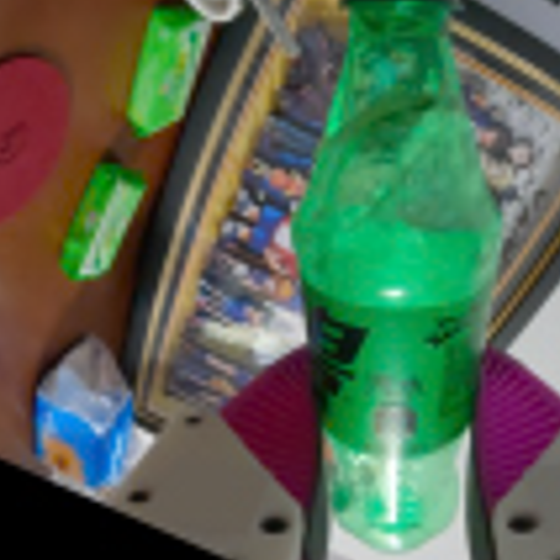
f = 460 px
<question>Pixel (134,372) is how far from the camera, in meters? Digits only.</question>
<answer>0.531</answer>
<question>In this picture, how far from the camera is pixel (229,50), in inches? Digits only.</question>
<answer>12.4</answer>
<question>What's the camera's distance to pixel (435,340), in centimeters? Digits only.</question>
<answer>10.0</answer>
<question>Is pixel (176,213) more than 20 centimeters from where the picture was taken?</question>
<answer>yes</answer>
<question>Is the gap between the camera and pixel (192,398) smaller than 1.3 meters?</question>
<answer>yes</answer>
